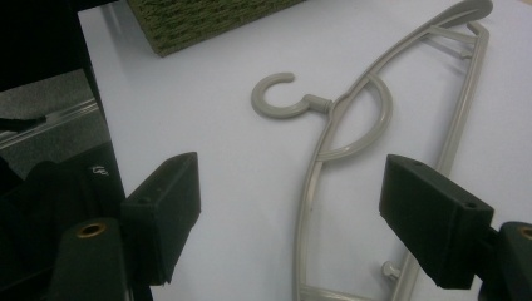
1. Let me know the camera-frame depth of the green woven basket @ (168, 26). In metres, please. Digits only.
0.313
